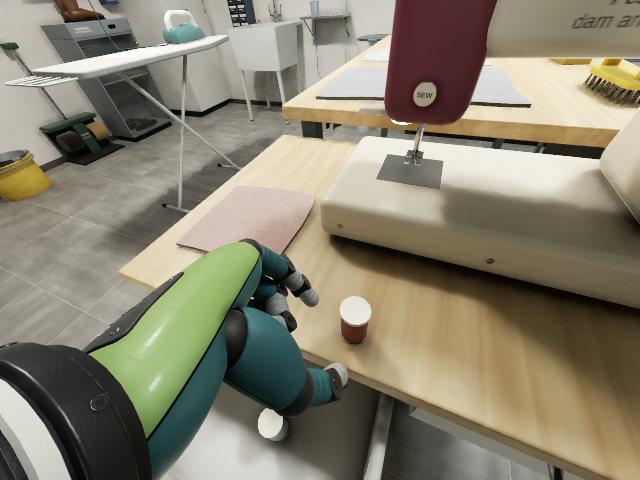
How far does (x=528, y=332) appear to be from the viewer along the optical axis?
0.221 metres

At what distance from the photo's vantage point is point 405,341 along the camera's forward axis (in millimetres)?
222

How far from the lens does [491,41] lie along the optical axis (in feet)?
0.566

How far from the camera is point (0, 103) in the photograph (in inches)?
78.88

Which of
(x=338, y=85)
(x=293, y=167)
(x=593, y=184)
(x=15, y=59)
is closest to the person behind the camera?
(x=593, y=184)

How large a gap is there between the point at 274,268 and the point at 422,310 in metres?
0.165

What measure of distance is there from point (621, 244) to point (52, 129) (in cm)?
350.6

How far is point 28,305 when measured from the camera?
4.077 feet

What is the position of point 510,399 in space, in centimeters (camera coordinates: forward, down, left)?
(18.6, 12.4, -14.8)

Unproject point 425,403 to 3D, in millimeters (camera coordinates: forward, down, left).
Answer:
(190, 129, -84)

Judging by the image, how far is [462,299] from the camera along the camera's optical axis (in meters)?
0.248

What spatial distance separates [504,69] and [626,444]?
78.4 centimetres

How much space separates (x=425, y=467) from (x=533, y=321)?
0.808 metres

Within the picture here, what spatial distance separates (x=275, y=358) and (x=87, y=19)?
3.525 m

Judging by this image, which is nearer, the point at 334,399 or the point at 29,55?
the point at 334,399

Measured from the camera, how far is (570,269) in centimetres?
21.6

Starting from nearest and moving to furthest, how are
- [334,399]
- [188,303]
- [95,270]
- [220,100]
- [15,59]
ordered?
[188,303] → [334,399] → [95,270] → [15,59] → [220,100]

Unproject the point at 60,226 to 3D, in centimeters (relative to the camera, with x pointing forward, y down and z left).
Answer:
(170.0, -9.5, 183.5)

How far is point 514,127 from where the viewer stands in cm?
41.0

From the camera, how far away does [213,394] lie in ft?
0.243

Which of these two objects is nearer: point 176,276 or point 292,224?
point 176,276

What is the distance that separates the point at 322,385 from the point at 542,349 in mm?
211

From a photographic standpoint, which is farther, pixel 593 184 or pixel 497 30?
pixel 593 184
